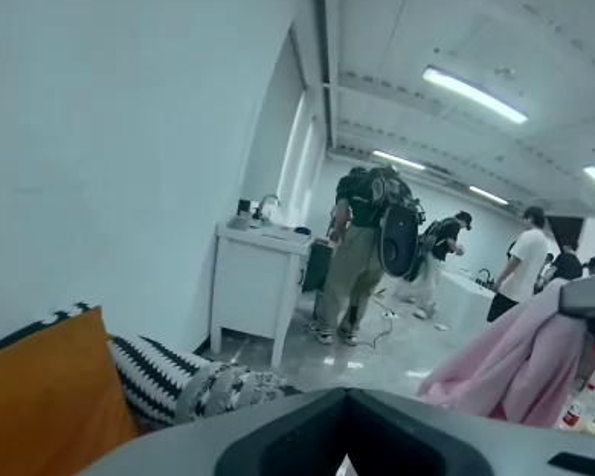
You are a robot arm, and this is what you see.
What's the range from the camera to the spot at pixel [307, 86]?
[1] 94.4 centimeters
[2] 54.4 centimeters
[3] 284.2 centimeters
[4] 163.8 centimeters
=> 3
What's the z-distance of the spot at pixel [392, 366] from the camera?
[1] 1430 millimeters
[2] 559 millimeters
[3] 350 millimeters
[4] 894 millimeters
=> 1
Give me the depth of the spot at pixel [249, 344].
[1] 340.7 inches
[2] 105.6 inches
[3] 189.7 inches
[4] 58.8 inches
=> 4
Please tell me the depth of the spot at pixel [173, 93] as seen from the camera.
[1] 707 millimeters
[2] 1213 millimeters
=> 1
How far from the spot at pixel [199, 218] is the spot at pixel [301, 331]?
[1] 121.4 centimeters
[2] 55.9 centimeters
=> 1
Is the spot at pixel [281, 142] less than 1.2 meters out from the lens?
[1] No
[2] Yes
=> 1
